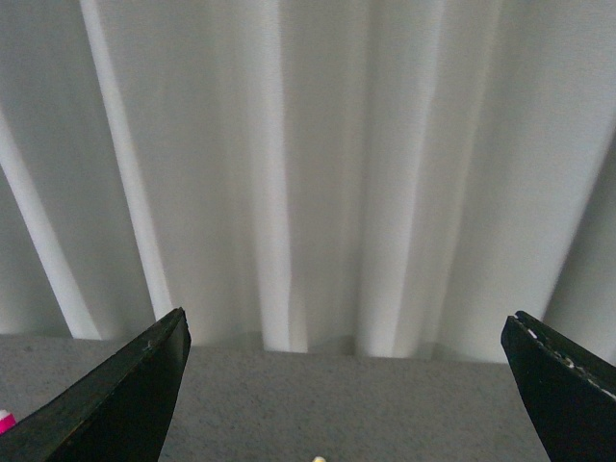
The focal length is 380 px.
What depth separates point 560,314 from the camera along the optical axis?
527mm

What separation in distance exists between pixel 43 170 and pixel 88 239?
105 millimetres

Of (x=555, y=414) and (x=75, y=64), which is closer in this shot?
(x=555, y=414)

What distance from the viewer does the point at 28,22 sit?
39.3cm

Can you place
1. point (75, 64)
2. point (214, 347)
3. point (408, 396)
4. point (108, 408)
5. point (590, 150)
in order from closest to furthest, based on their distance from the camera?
point (108, 408) < point (590, 150) < point (75, 64) < point (408, 396) < point (214, 347)

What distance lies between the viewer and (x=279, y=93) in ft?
1.246

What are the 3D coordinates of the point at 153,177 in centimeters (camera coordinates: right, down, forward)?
(-17.6, -6.6, 43.5)

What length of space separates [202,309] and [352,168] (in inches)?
11.56

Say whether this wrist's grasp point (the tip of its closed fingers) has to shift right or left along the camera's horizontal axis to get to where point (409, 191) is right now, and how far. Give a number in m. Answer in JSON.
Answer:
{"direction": "right", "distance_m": 0.104}

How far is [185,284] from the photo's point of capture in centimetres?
51.9

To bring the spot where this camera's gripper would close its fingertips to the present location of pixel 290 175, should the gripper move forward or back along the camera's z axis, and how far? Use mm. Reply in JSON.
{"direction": "forward", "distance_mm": 322}

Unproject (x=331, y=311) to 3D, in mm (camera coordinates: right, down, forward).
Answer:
(35, 113, 572)

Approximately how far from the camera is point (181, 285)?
1.692ft

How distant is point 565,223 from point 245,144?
1.198ft

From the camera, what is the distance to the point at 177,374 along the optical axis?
0.093 meters

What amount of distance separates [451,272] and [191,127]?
38.2 cm

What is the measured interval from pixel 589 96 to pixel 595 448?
384 millimetres

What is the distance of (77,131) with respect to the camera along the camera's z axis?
459 millimetres

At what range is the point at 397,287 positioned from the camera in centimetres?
48.6

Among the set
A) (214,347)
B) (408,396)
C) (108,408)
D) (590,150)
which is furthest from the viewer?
(214,347)

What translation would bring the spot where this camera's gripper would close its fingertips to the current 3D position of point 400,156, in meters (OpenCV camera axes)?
(0.092, -0.109, 0.315)

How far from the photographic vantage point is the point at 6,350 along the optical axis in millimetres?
569

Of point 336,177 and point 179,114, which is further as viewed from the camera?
point 336,177

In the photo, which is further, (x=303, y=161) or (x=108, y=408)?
(x=303, y=161)

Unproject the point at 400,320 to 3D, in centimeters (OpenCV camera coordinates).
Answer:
(12.4, 11.3, 51.2)

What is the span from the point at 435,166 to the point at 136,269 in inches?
17.62

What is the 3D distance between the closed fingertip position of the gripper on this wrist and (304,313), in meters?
0.445
